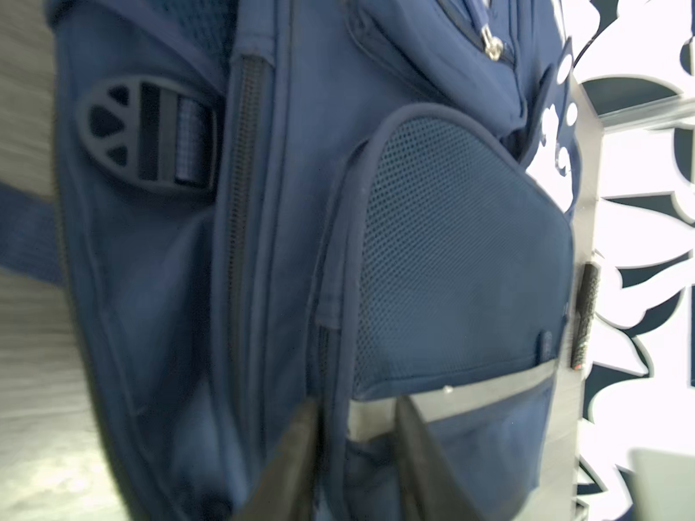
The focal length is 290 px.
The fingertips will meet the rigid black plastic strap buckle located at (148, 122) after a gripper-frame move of 63 millimetres left, 80 millimetres up and 39 millimetres forward.
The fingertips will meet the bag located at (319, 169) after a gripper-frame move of 9 millimetres left, 67 millimetres up and 37 millimetres forward.
